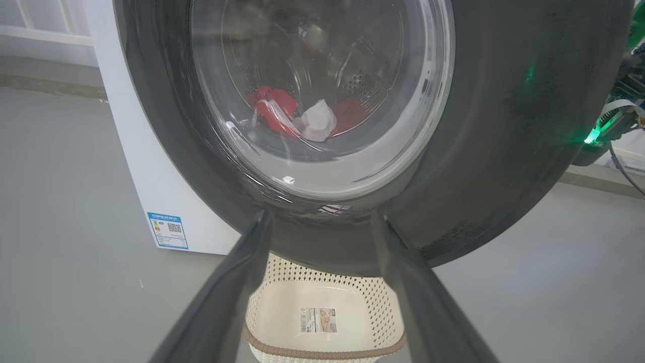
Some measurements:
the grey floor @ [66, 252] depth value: 522 millimeters
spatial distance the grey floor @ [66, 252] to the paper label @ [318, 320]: 584 millimeters
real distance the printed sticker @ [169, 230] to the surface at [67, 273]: 235 millimeters
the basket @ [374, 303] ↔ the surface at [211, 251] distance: 380 millimeters
